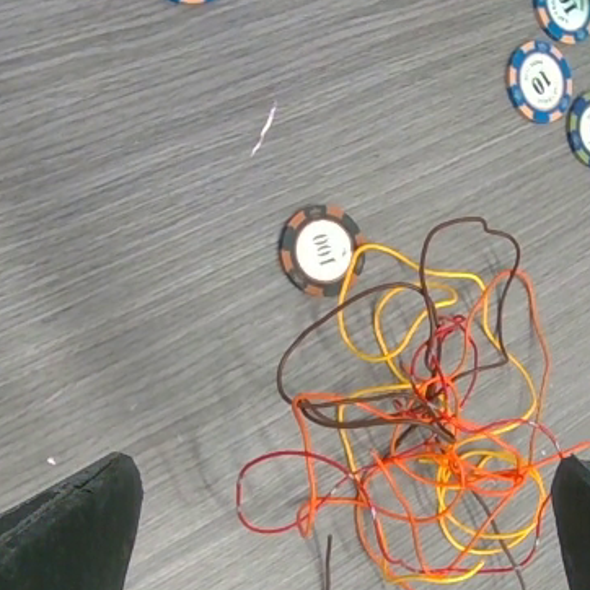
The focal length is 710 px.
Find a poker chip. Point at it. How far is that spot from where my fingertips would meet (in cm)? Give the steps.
Where the fingertips would meet: at (354, 468), depth ≈ 14.9 cm
Poker chip: at (540, 70), depth ≈ 35.4 cm
Ahead = object depth − fingertip depth = 35.4 − 14.9 = 20.5 cm
Right of the fingertips ≈ 8.9 cm
Down from the fingertips ≈ -17.5 cm
Distance = √(ahead² + right² + down²) = √(20.5² + 8.9² + (-17.5)²) = 28.4 cm
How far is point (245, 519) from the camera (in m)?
0.309
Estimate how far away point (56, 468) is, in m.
0.273
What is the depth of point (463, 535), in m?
0.361
